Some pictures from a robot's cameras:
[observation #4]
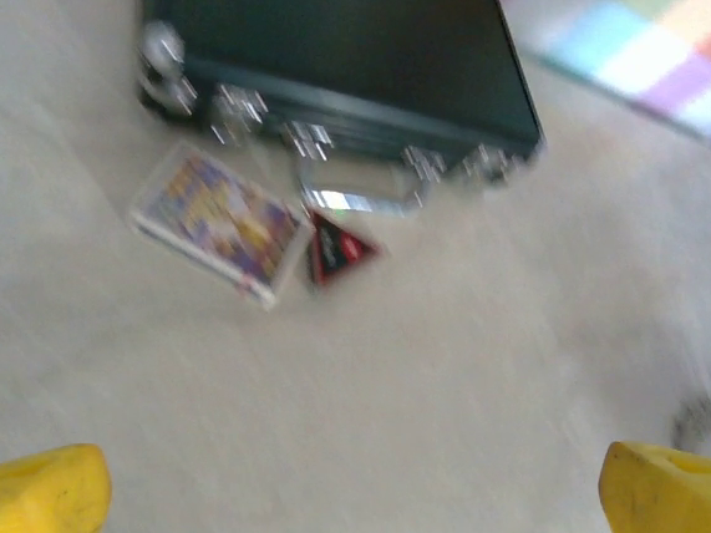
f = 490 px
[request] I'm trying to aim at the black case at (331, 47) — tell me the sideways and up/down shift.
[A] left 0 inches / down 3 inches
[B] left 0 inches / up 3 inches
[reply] [B] left 0 inches / up 3 inches
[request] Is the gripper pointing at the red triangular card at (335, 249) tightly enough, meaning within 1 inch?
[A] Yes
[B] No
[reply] [B] No
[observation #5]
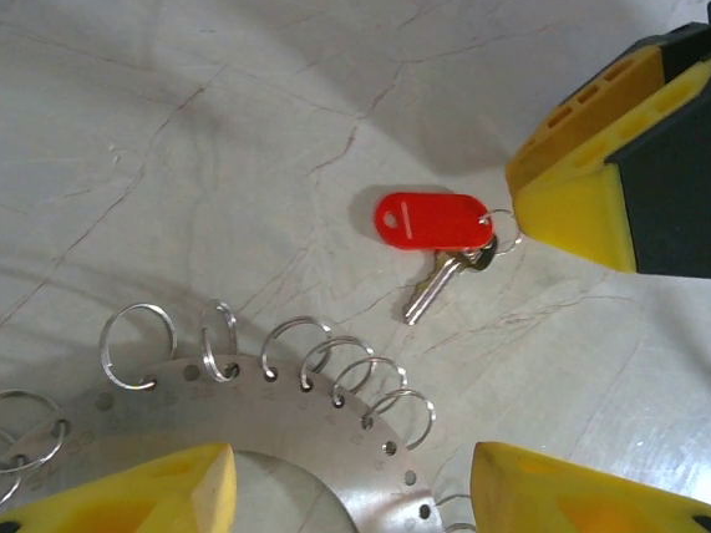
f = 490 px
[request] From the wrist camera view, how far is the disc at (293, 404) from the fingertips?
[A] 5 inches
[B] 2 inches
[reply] [B] 2 inches
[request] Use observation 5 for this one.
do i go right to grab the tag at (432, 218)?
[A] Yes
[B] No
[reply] [A] Yes
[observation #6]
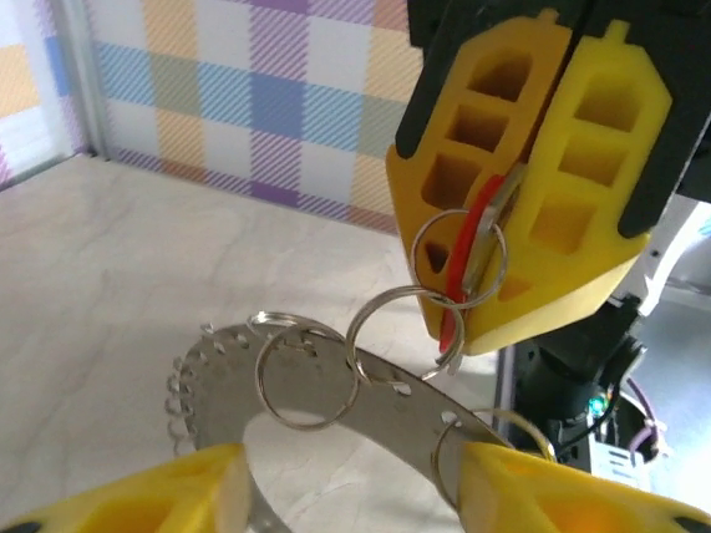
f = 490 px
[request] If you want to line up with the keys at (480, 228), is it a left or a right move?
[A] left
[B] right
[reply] [B] right
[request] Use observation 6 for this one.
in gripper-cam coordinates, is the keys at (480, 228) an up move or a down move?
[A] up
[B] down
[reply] [A] up
